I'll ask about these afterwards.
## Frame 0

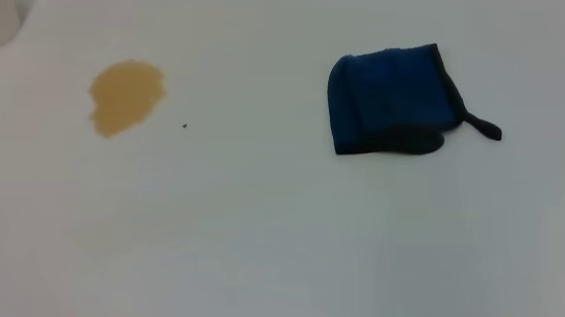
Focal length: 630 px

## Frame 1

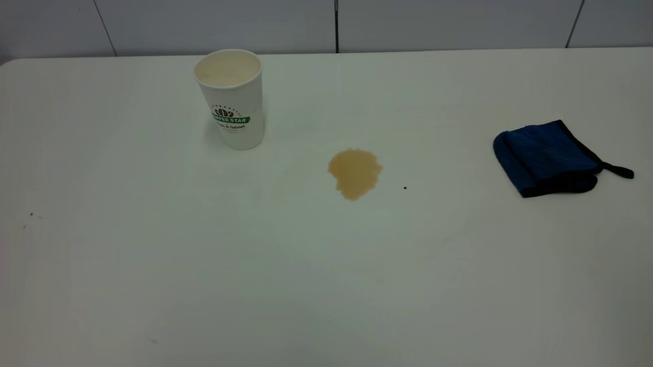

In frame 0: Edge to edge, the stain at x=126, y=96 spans 0.08 metres.
